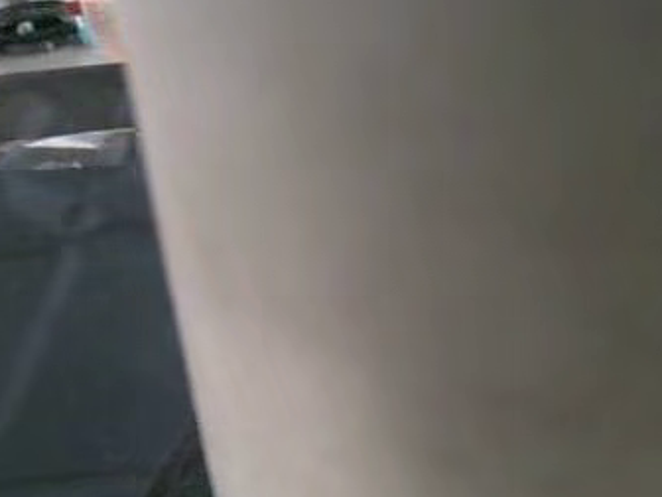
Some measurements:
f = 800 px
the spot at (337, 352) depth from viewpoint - 5.3 cm
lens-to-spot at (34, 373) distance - 37.7 cm
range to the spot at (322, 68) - 4.6 cm
